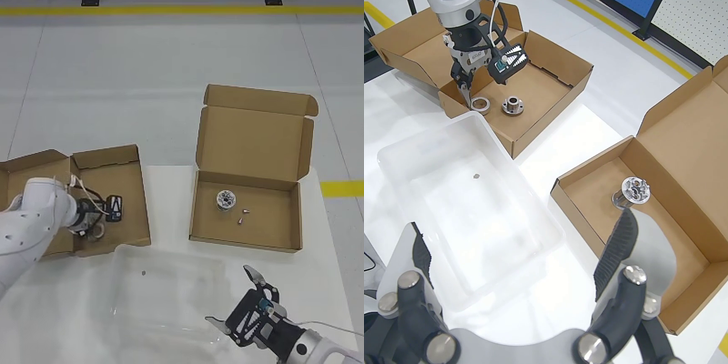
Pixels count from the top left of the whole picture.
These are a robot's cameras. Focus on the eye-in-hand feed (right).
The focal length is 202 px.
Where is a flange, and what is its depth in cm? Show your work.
Location: (511, 106)
Opposite edges: (505, 99), (520, 114)
Apparent size = √((520 − 505)² + (114 − 99)²) = 21 px
Physical size ≈ 4.9 cm
Depth = focal length × physical size / apparent size = 202 × 4.9 / 21 = 47.1 cm
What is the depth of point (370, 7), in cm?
151.2
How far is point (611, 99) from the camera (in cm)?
127.3
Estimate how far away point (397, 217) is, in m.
0.387
